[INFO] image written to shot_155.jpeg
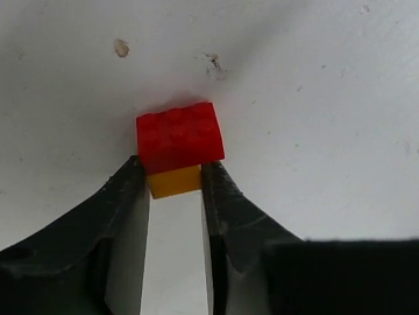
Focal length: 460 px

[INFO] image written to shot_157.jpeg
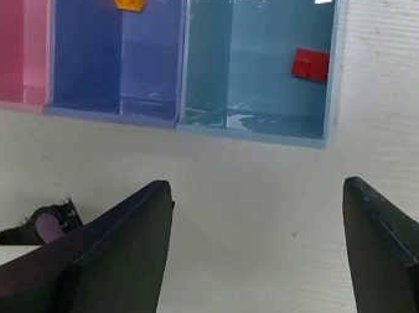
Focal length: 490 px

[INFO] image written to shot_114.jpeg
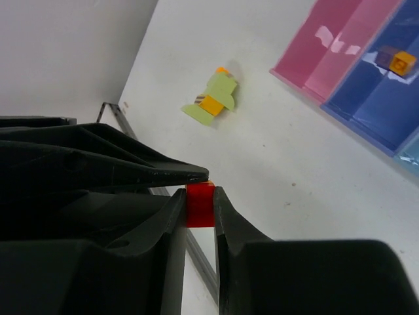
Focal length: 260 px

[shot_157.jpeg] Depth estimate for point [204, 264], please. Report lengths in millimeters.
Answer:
336
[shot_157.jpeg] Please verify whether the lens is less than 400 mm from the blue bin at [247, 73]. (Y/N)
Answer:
Y
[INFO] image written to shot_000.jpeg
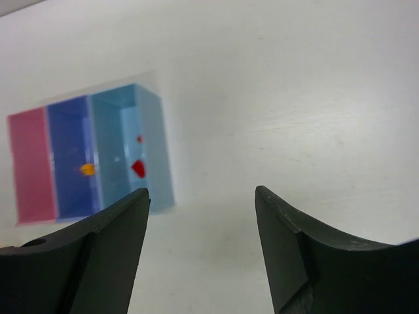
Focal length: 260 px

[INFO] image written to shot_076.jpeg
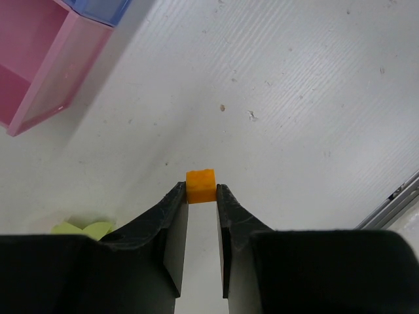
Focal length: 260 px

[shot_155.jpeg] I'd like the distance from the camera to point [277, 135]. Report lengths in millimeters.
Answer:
152
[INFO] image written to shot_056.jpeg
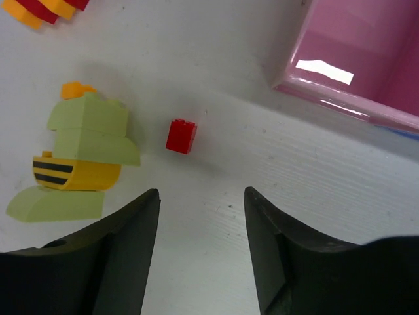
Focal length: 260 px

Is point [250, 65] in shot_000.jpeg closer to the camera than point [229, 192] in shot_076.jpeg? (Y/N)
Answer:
N
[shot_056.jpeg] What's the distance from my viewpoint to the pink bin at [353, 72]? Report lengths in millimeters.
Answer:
166
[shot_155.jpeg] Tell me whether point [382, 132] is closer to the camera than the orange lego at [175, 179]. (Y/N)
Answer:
N
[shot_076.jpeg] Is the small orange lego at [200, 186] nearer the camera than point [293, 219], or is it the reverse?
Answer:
small orange lego at [200, 186]
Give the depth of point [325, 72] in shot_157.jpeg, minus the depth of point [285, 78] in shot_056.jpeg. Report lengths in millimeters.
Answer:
162
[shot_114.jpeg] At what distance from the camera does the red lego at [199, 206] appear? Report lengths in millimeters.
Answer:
137
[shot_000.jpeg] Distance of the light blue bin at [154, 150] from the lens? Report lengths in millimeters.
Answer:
351
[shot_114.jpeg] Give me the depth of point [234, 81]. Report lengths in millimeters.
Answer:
389
